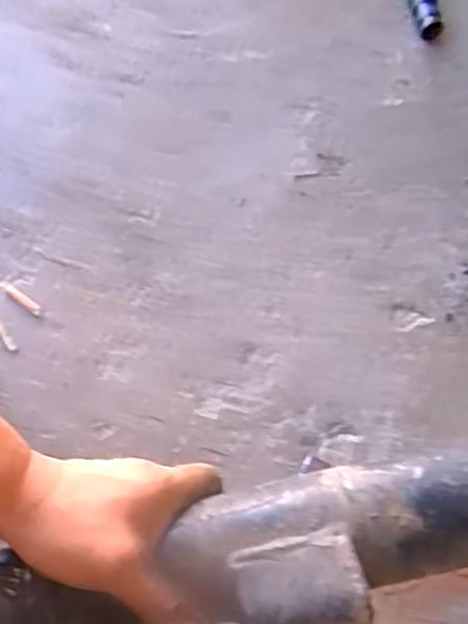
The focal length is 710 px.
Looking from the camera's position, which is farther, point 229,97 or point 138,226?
point 229,97

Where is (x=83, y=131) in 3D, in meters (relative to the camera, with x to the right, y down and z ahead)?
(-0.146, -0.165, 0.716)

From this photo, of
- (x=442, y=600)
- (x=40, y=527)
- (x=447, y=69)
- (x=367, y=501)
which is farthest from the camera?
(x=447, y=69)

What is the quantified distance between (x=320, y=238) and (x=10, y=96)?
1.072 ft

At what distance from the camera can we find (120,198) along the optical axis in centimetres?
68.5

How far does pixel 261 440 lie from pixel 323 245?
0.657 feet

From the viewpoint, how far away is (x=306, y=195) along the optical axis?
72.2 cm

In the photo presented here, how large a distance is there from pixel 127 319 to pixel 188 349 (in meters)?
0.060

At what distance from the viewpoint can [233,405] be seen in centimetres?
60.2

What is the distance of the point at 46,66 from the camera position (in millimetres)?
750

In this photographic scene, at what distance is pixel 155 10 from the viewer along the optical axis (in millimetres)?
803

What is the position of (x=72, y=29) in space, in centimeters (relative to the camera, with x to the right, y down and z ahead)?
(-16.6, -27.5, 77.5)

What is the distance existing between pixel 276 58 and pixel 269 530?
56.3 centimetres

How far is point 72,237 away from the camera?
660 millimetres

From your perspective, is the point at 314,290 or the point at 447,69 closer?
the point at 314,290

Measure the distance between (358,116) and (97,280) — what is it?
313mm

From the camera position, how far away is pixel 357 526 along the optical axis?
36.0 centimetres

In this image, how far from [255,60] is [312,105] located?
0.074 metres

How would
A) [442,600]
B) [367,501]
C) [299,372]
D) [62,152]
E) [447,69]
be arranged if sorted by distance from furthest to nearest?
[447,69], [62,152], [299,372], [442,600], [367,501]

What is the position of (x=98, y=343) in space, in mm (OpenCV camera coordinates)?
(-117, 28, 613)

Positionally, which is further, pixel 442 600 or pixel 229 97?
pixel 229 97

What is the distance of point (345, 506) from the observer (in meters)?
0.365

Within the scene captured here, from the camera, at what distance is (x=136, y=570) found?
32.3cm
